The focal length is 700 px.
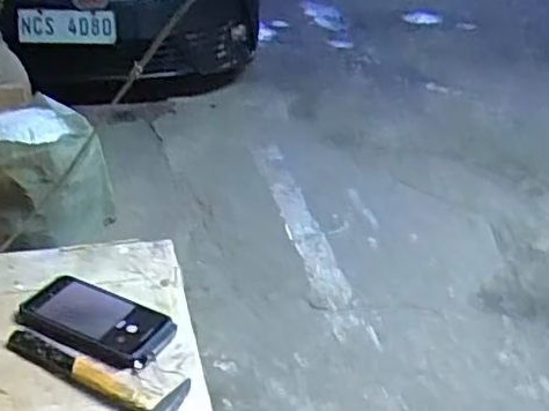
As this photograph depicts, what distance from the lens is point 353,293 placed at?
2197 millimetres

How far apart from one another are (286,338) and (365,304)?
1.041 ft

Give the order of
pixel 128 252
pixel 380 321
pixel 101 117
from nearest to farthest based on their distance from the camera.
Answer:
1. pixel 128 252
2. pixel 380 321
3. pixel 101 117

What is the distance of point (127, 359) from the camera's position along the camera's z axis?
72.7cm

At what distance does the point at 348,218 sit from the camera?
7.938ft

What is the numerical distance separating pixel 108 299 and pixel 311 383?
1.13 meters

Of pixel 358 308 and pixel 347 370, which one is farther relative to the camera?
pixel 358 308

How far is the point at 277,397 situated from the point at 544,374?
749 millimetres

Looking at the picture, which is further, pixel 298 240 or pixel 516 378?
pixel 298 240

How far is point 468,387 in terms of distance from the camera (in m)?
1.93

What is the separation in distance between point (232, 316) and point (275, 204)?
71.1 centimetres

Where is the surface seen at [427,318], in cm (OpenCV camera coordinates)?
(47.4, 35.0, 220.3)

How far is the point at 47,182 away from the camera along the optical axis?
5.113ft

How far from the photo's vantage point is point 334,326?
2068 millimetres

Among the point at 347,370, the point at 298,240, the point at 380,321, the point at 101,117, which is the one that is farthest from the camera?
the point at 101,117

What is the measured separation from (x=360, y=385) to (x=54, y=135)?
1.00 meters

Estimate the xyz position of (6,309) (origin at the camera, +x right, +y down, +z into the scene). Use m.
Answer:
(-0.308, 0.120, 0.803)

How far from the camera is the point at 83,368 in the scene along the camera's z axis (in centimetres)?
71.1

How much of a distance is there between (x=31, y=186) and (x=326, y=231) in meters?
1.12

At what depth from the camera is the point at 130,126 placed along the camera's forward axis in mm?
2888

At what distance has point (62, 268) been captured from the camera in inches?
33.85

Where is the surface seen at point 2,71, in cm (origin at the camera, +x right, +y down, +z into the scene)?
(-81.7, -40.5, 210.0)
